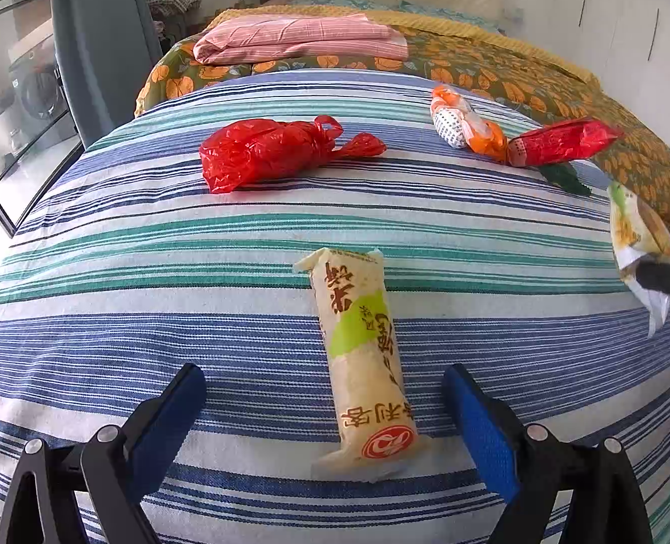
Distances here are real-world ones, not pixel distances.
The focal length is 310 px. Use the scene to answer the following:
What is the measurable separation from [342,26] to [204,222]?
1.405 feet

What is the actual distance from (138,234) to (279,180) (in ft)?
0.32

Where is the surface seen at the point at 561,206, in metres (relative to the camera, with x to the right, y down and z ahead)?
(0.191, -0.058, 0.204)

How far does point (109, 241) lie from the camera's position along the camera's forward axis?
0.509 ft

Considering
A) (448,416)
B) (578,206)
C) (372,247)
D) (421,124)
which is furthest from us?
(421,124)

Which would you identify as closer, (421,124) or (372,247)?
(372,247)

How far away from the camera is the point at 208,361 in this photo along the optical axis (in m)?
0.12

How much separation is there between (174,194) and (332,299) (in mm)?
144

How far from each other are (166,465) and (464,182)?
0.24 metres

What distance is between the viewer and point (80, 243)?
154 mm

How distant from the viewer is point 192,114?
0.27 meters

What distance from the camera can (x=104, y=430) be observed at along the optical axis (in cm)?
6.0

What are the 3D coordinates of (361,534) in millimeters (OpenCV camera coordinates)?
(10, 88, 75)

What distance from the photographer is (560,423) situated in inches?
3.88

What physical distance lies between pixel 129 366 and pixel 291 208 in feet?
0.40

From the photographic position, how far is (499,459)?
0.06m

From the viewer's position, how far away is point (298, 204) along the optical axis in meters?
0.18

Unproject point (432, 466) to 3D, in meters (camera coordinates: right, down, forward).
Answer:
(0.036, 0.070, 0.092)

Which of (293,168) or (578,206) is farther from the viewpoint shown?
(578,206)

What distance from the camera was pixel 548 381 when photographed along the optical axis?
0.366ft

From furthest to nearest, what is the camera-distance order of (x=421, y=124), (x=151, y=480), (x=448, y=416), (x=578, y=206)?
(x=421, y=124) > (x=578, y=206) > (x=448, y=416) > (x=151, y=480)

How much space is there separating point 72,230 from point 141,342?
0.13m

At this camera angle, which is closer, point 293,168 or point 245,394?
point 245,394
